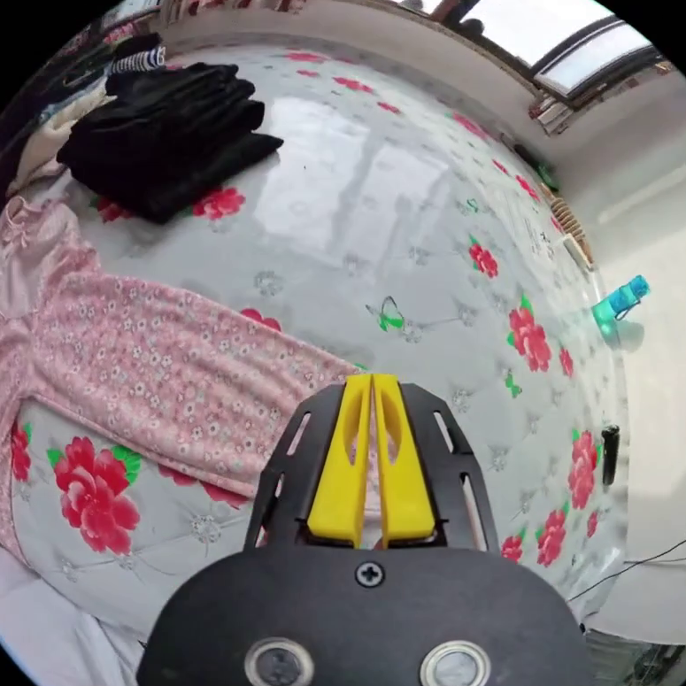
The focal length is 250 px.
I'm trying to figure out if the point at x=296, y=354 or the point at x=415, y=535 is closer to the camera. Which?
the point at x=415, y=535
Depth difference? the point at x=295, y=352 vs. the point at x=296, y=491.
about 208 mm
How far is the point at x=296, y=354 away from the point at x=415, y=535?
about 235 mm
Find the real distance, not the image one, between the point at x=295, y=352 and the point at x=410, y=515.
about 231 mm
